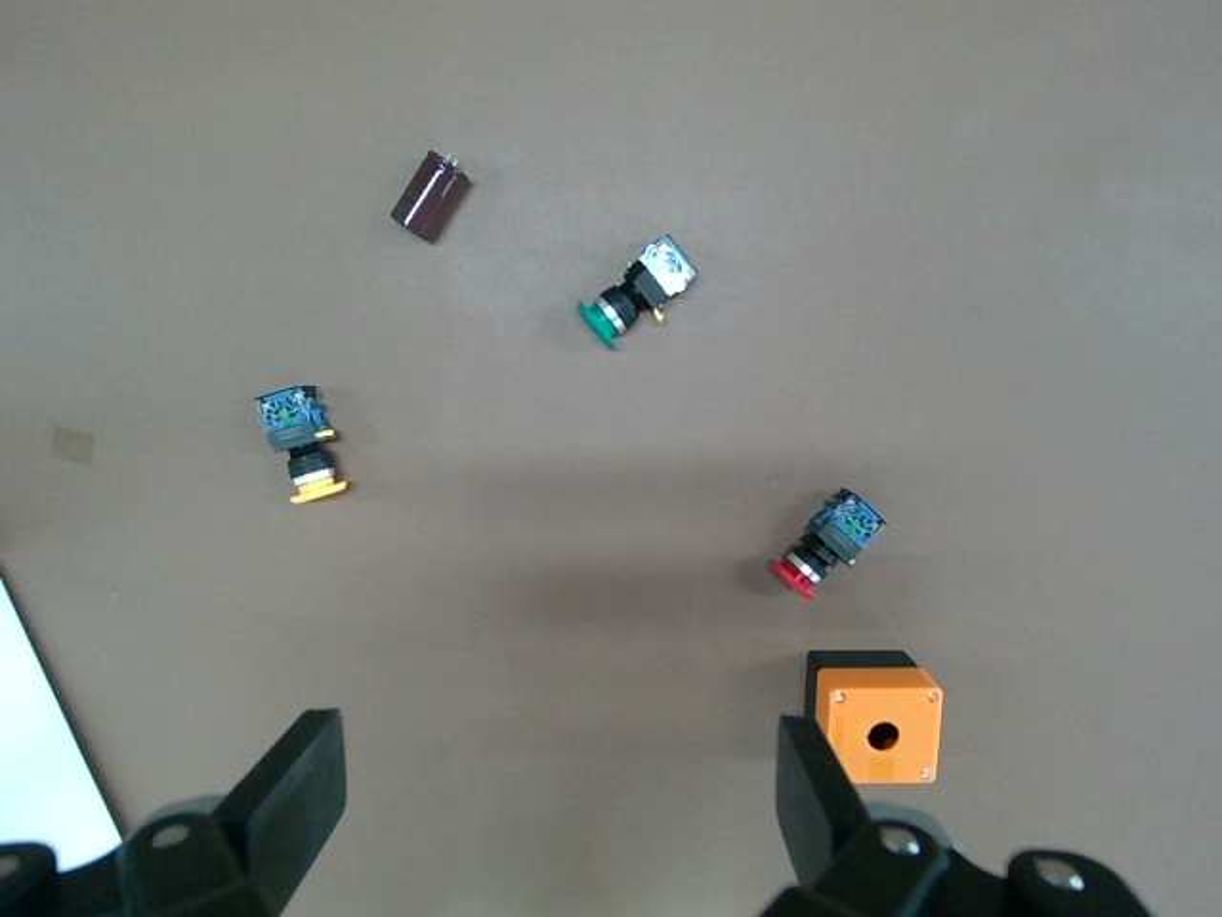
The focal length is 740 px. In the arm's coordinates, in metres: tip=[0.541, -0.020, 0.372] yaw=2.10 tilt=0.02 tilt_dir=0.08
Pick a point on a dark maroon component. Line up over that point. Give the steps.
Dark maroon component: pixel (440, 186)
Spot straight below the gripper: (601, 473)
Error right in the image ~ -0.103 m
Error up in the image ~ 0.195 m
Image right, in the arm's axes = (cos(yaw), sin(yaw)) = (cos(2.10), sin(2.10)) = (-0.505, 0.863)
Image up, in the arm's axes = (-sin(yaw), cos(yaw)) = (-0.863, -0.505)
Move = error right * image right + error up * image up = -0.103 * (-0.505, 0.863) + 0.195 * (-0.863, -0.505) = (-0.116, -0.187) m
Goal = tip + move = (0.541, -0.020) + (-0.116, -0.187) = (0.425, -0.207) m
Distance to move = sqrt((-0.116)**2 + (-0.187)**2) = 0.220 m
Lined up already (within 0.02 m)? 0.220 >= 0.02, so no
